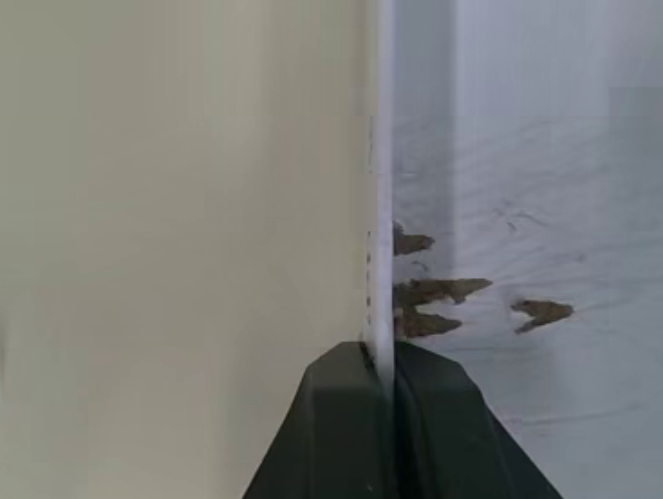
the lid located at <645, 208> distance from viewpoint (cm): 11.4
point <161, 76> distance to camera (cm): 11.0
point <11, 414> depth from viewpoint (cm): 10.3
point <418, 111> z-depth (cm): 11.0
